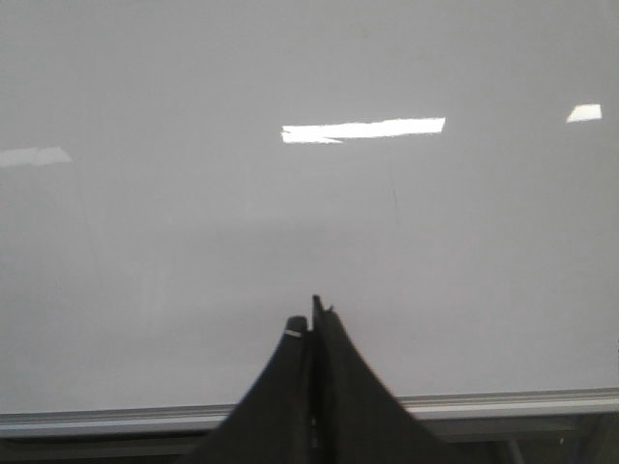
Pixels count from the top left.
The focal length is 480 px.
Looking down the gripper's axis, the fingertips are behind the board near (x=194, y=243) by 23 cm.
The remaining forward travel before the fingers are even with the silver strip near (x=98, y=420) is 20 cm.
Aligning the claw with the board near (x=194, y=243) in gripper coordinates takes 9 cm to the left and 7 cm down.
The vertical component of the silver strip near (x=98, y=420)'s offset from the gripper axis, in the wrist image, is 21 cm down.
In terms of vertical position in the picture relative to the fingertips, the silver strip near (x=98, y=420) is further down.
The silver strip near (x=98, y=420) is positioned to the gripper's left.
